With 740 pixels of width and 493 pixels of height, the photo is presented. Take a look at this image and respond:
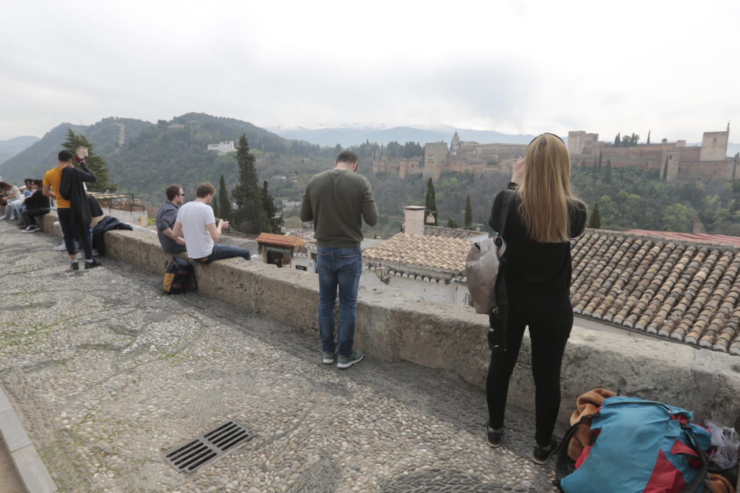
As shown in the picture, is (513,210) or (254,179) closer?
(513,210)

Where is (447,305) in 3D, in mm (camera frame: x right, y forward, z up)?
(575, 3278, -444)

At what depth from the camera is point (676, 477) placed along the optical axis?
5.65ft

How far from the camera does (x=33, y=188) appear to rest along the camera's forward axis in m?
11.1

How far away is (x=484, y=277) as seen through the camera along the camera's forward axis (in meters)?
2.19

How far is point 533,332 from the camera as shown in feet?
7.13

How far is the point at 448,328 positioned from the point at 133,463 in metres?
1.99

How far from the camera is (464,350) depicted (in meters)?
2.90

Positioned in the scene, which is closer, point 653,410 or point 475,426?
point 653,410

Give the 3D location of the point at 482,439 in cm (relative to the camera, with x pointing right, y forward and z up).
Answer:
(61, 239, -106)

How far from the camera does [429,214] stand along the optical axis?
1357 inches

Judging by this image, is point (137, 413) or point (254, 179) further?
point (254, 179)

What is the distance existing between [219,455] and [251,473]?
243 mm

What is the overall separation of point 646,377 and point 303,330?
2535 mm

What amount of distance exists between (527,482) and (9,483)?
2.47 meters

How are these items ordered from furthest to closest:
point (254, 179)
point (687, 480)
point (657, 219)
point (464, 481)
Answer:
1. point (657, 219)
2. point (254, 179)
3. point (464, 481)
4. point (687, 480)

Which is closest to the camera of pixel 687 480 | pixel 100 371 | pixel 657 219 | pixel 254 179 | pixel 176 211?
pixel 687 480

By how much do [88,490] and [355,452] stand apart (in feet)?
4.16

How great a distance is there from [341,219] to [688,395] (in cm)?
218

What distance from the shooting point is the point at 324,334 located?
3.24m

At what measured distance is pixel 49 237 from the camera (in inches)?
335

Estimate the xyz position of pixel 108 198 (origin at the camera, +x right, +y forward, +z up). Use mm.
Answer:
(-11918, 19321, 2200)

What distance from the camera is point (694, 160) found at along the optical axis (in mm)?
74031
